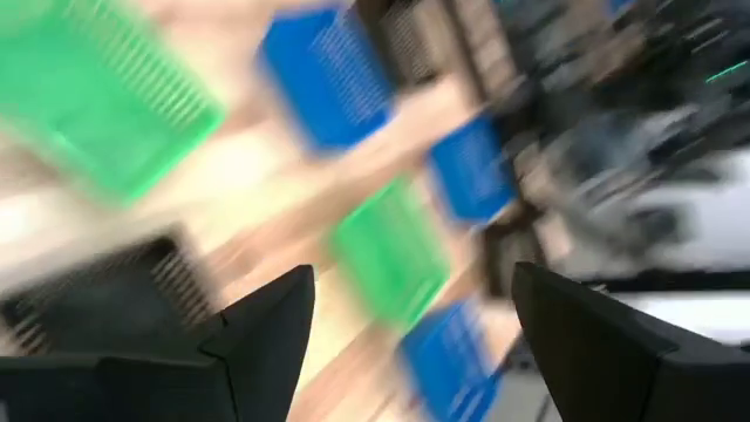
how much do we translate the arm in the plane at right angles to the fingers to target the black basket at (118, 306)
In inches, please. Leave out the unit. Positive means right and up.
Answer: -8.4, -4.4
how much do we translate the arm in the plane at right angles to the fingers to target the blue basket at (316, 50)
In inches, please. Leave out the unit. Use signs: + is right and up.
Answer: -3.3, 3.3
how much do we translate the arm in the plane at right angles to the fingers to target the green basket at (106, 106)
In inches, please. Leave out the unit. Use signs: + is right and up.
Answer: -9.2, 1.3
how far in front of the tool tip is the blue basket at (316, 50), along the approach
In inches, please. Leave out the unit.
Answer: 15.2
